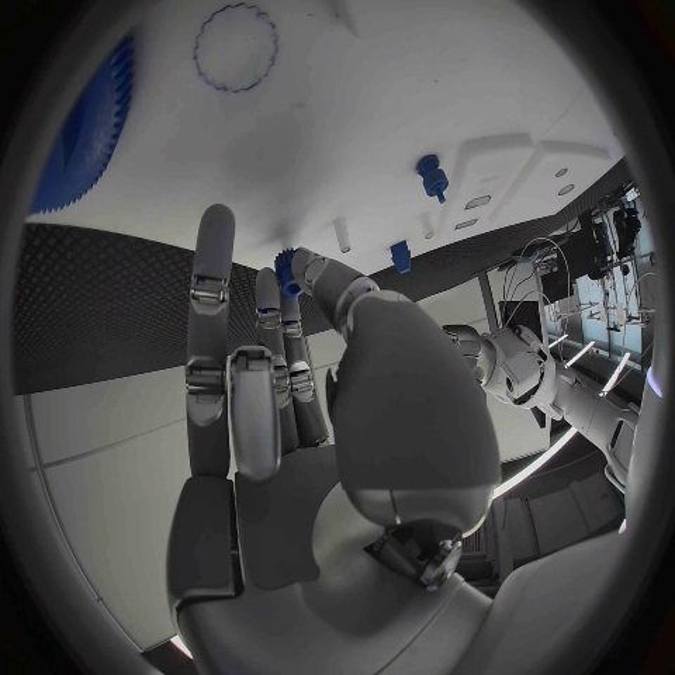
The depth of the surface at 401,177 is 10 centimetres.
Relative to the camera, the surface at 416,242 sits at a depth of 20 centimetres.
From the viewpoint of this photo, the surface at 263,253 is 14 centimetres away.
